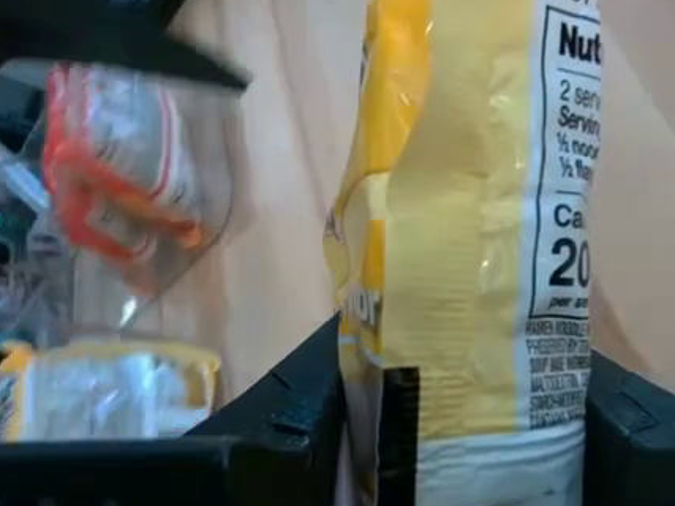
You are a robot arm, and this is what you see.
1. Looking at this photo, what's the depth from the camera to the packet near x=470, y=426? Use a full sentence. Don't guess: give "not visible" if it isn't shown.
The range from the camera to the packet near x=470, y=426 is 6.0 centimeters.
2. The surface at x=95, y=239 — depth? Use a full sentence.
The camera sees the surface at x=95, y=239 at a depth of 34.9 centimeters.
